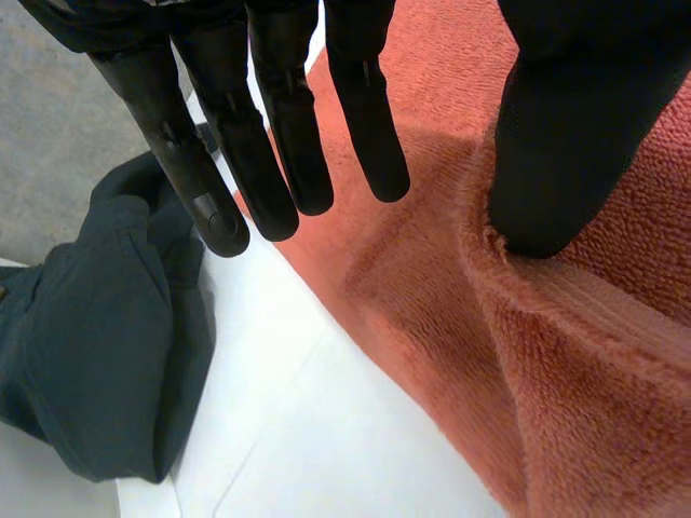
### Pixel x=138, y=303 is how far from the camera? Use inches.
Approximately 10.8in

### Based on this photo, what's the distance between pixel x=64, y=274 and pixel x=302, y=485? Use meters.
Approximately 0.210m

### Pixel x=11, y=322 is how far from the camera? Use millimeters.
Approximately 300mm

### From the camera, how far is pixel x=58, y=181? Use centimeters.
Approximately 60.3cm

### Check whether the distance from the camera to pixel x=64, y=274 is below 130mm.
No

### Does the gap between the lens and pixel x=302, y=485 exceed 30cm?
No

